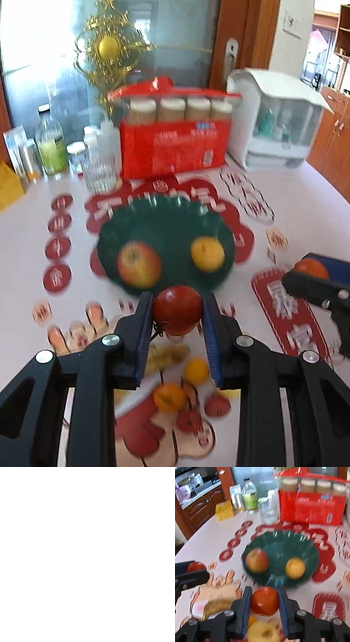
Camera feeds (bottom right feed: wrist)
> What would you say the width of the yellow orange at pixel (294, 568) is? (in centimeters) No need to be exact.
It's about 5 cm across.
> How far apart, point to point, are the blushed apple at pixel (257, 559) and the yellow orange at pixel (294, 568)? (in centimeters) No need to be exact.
About 10 cm.
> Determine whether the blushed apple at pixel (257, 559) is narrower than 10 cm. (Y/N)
Y
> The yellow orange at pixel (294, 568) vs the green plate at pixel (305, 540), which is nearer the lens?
The yellow orange is the nearer one.
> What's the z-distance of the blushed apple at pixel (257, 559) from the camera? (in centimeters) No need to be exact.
It's about 33 cm away.
